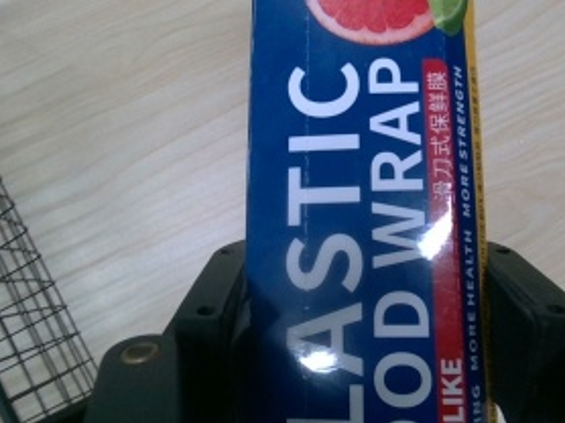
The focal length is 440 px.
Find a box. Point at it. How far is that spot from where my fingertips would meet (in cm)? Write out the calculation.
Where the fingertips would meet: at (354, 273), depth ≈ 11.4 cm
Box: at (368, 409), depth ≈ 7.5 cm
Forward = object depth - fingertip depth = 7.5 - 11.4 = -3.9 cm
Right of the fingertips ≈ -0.1 cm
Down from the fingertips ≈ 2.1 cm
Straight-line distance = sqrt(forward^2 + right^2 + down^2) = sqrt((-3.9)^2 + (-0.1)^2 + 2.1^2) = 4.4 cm
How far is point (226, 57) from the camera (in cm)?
24.9
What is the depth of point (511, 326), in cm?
7.5
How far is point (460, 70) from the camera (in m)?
0.085
